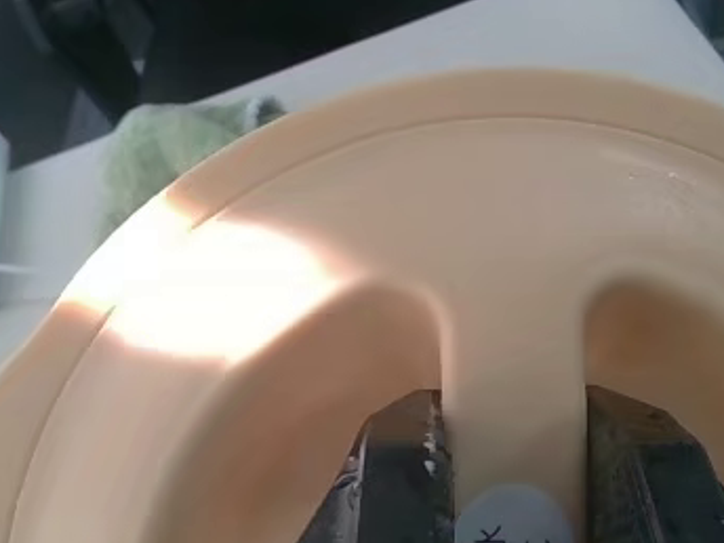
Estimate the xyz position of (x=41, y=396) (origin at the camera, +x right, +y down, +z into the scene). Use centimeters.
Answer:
(-3.9, 1.5, 10.3)

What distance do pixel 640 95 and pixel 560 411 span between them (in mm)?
45

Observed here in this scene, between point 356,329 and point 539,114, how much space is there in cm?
3.7

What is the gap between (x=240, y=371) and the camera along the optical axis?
0.324 ft

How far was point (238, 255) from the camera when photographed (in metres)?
0.106

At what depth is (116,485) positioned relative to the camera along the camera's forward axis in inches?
3.76

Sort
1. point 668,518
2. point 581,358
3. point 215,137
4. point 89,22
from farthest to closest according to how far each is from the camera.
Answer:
point 89,22
point 215,137
point 581,358
point 668,518

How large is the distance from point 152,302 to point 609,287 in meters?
0.056

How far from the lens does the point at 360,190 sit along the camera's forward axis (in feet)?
0.349

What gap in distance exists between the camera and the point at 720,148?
0.343 ft

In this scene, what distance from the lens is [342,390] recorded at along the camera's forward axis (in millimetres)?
105

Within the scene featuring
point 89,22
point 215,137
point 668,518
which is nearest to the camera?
point 668,518

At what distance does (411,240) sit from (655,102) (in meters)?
0.037

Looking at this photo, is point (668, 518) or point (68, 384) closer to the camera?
point (668, 518)

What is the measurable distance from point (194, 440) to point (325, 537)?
31 millimetres

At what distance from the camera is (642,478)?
0.072m

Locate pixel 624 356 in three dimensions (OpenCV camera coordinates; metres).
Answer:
(0.034, 0.011, 0.104)

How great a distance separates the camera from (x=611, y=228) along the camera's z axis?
100 millimetres

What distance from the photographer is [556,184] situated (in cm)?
10.4

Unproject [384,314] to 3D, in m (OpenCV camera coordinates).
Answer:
(0.003, 0.005, 0.101)

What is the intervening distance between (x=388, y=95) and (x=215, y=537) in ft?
0.200

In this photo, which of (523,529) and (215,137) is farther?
(215,137)

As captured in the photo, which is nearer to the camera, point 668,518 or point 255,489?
point 668,518
